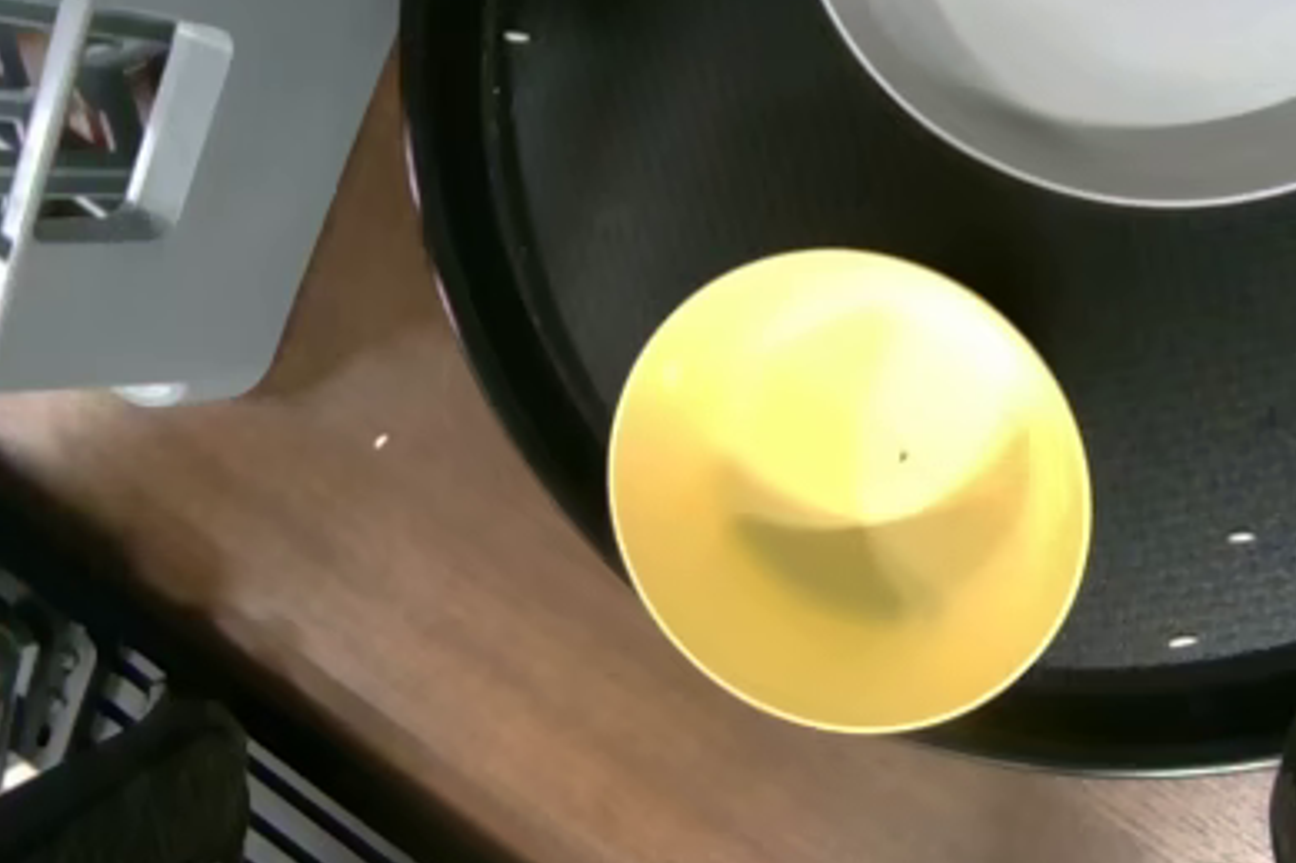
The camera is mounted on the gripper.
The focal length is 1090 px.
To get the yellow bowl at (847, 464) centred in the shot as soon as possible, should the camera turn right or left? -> right
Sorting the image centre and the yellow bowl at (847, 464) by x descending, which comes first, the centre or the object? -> the object
